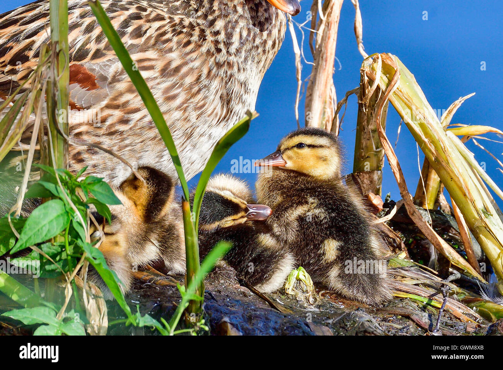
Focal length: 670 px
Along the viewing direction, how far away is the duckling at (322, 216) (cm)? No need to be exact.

37 cm

